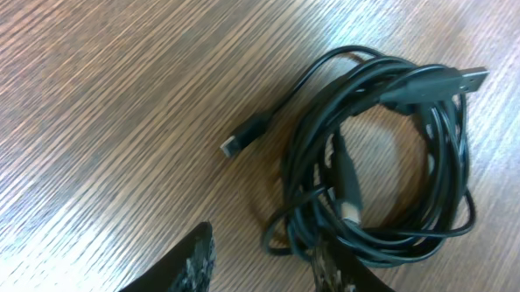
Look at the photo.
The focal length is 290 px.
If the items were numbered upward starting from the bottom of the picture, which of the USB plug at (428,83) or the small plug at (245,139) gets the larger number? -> the USB plug
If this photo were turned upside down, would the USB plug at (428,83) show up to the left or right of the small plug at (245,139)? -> left
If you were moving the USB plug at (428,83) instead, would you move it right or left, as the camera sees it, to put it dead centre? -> left
